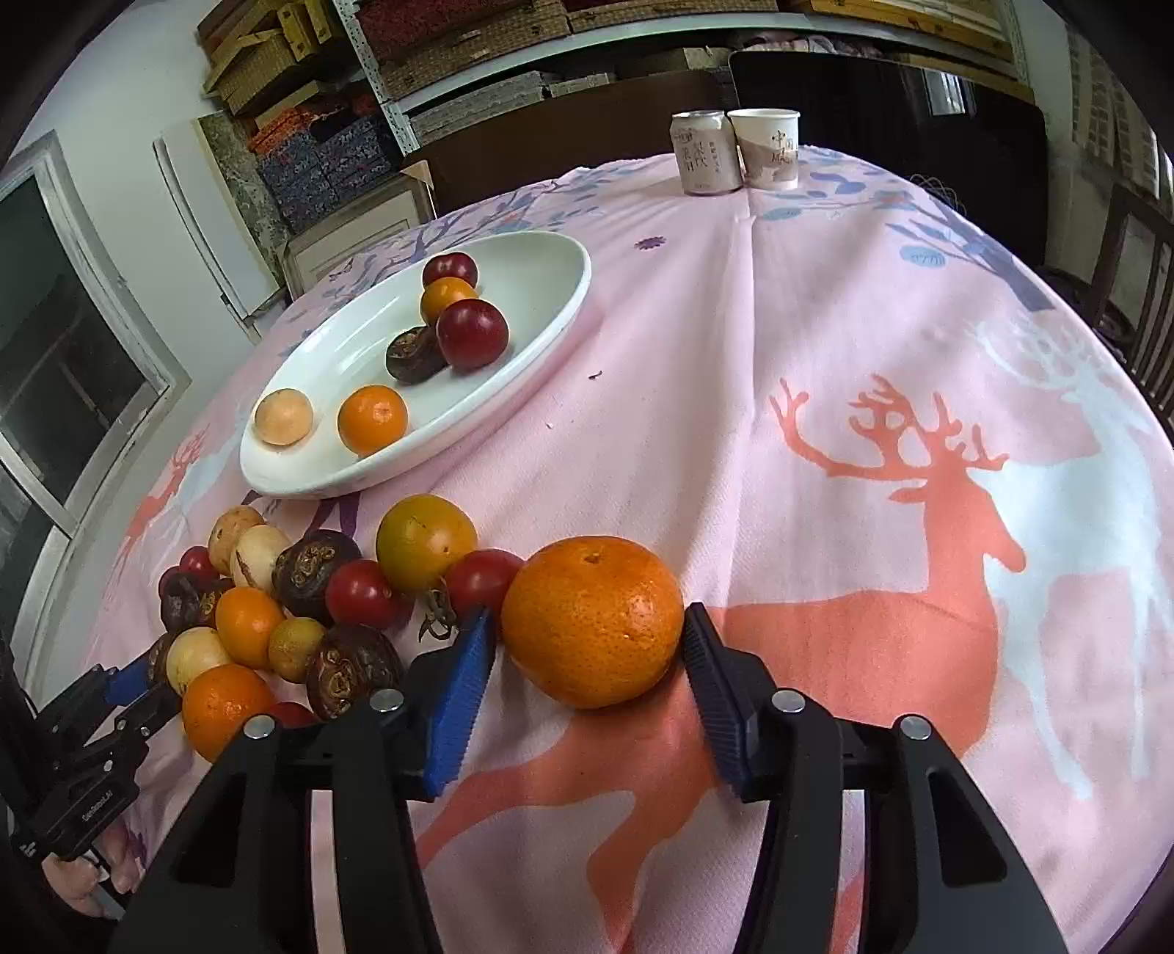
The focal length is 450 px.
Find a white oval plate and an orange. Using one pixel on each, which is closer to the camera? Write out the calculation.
White oval plate: pixel (536, 276), depth ≈ 27.6 cm
Orange: pixel (593, 614), depth ≈ 10.0 cm
Comparison: 10.0 < 27.6
Answer: orange
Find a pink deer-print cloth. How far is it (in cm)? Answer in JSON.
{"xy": [910, 488], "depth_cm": 12.8}
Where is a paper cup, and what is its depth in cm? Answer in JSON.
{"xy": [768, 133], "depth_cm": 29.2}
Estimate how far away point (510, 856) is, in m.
0.091
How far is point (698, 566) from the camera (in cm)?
12.8
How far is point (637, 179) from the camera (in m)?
0.445
